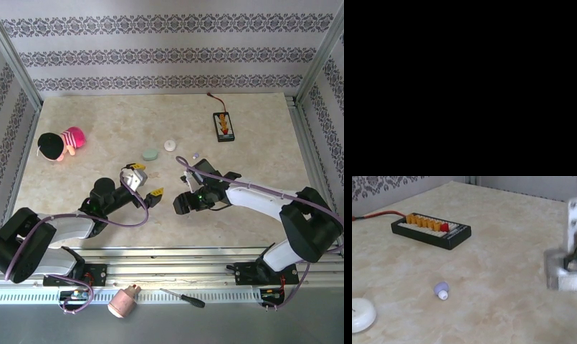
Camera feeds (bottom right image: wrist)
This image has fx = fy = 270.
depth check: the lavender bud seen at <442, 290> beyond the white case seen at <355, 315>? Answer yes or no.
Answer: yes
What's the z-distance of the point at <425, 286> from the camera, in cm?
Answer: about 36.9 cm
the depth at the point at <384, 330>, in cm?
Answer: about 29.9 cm
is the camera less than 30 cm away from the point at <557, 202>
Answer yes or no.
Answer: no
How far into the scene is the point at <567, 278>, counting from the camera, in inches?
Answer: about 5.9 in
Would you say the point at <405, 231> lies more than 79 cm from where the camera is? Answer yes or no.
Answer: no
